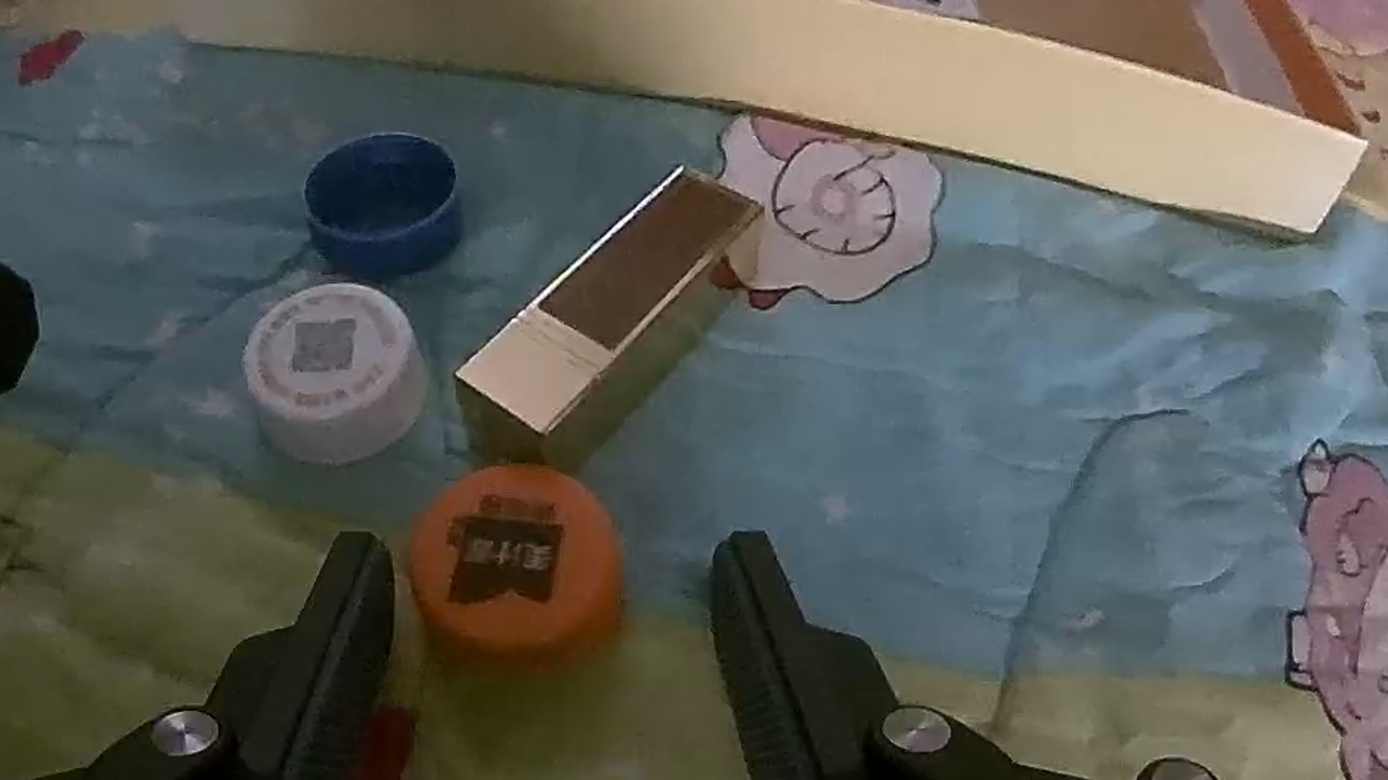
Determine whether the white cap at (337, 370) is wider than 0.47 in. True or false? -> true
Would you mind estimating how wide the blue cap at (381, 200) is? -> about 1.1 in
Calculate the distance from the gold box at (610, 315) to the orange cap at (514, 562). -> about 1.6 in
Could you tell me how far apart the blue cap at (381, 200) and the shallow cardboard tray at (725, 42) really are? -> about 3.0 in
Which is closer to where the photo was taken from, the orange cap at (514, 562) or the gold box? -> the orange cap
